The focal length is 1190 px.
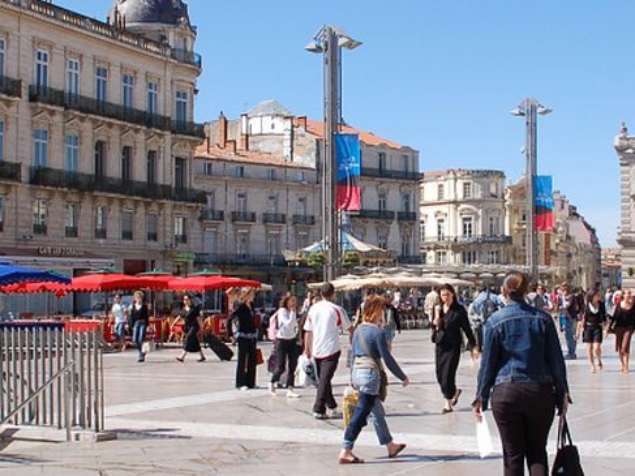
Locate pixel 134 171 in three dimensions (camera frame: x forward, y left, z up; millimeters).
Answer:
(47468, 7208, 2634)

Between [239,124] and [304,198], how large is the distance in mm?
11095

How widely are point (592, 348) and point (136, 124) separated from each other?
29610 mm

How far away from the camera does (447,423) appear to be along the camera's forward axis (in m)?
12.9

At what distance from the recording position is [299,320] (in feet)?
58.1

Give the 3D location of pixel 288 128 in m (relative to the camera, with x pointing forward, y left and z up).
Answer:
(76.89, 1.83, 7.08)

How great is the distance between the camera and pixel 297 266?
6983 cm

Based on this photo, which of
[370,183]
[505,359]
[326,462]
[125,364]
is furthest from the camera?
[370,183]

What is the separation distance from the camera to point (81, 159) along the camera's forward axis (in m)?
44.6

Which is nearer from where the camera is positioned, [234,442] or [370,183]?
[234,442]

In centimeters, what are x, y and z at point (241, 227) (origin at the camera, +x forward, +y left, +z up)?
(6819, 430, 60)

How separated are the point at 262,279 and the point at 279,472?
5984cm

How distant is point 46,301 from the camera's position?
142ft

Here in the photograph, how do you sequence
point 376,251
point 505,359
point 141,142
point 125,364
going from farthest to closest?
point 141,142, point 376,251, point 125,364, point 505,359

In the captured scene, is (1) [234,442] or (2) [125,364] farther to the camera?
(2) [125,364]

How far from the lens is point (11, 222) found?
41.2 m

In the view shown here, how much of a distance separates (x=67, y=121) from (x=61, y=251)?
4.70 meters

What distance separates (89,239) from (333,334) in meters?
33.5

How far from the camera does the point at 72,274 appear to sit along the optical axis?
144 feet

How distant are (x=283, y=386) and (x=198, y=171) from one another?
49.3 metres

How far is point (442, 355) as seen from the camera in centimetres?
1368

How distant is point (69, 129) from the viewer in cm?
4400

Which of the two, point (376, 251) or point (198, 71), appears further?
point (198, 71)
